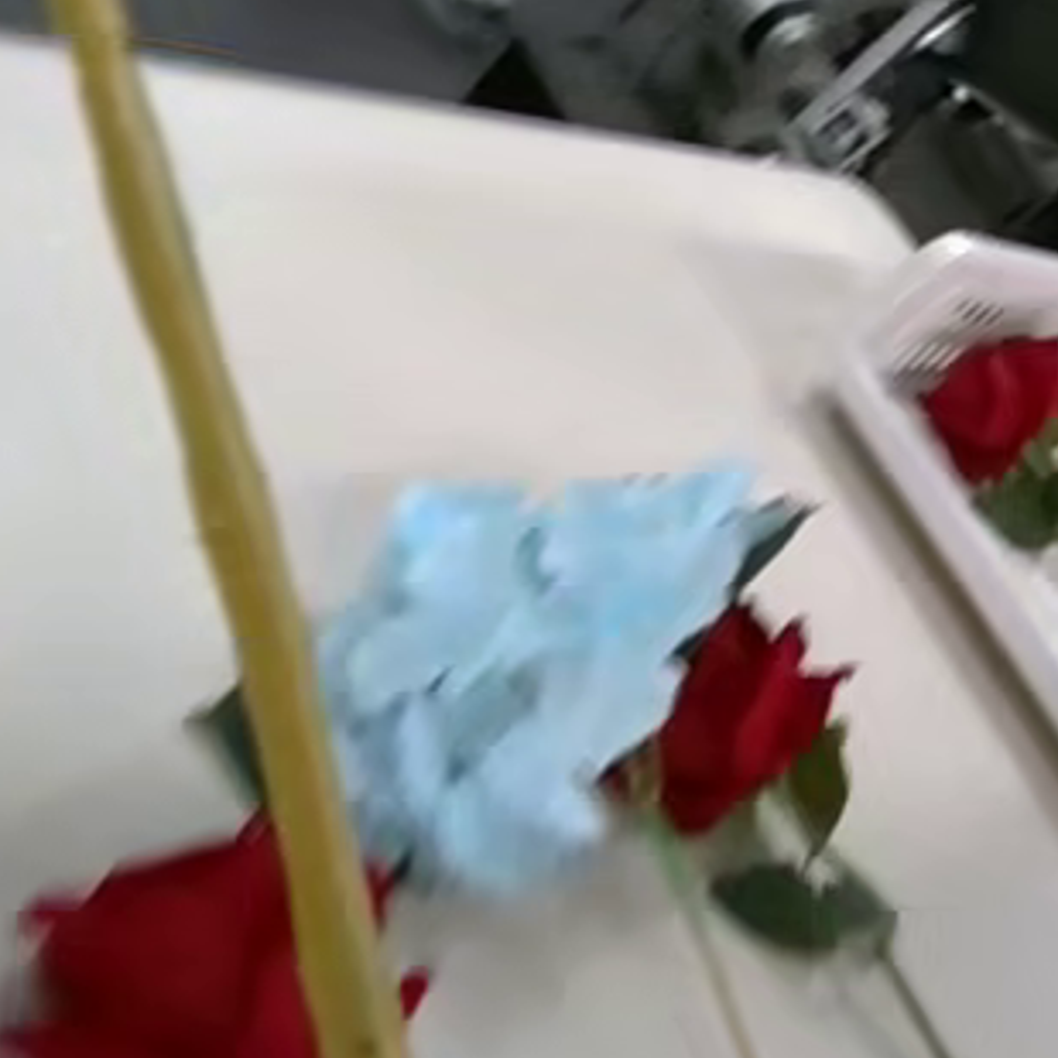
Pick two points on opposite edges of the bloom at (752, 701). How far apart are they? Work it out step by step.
Actual size: about 8.0 cm
Edge pixels: (687, 834), (791, 625)
Size in pixels = sqrt((791 - 687)^2 + (834 - 625)^2) = 233 px
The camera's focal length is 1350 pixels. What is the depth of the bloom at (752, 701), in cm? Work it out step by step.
Depth = focal length * actual size / size in pixels = 1350 * 8.0 / 233 = 46.4 cm
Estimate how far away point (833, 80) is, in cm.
224.9
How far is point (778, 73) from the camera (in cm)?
221.2
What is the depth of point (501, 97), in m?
2.439
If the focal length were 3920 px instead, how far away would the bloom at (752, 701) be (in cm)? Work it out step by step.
Depth = focal length * actual size / size in pixels = 3920 * 8.0 / 233 = 134.6 cm
